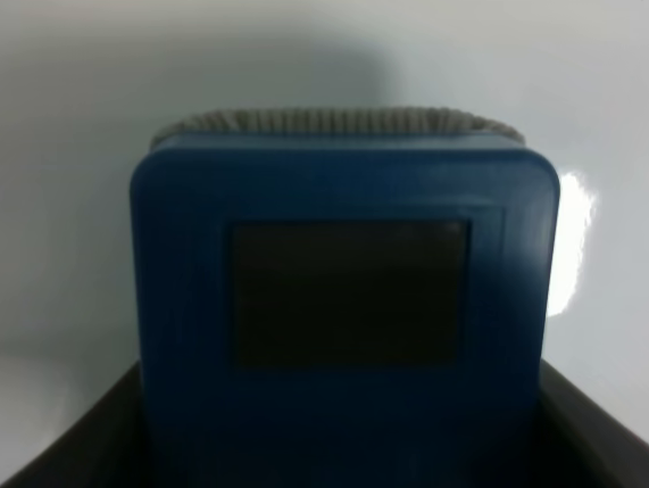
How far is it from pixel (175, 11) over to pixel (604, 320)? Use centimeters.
10.4 centimeters
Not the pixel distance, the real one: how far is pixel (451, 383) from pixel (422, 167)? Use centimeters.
2.9 centimeters
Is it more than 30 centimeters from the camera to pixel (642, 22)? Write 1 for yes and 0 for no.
0
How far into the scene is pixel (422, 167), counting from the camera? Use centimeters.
8.3 centimeters
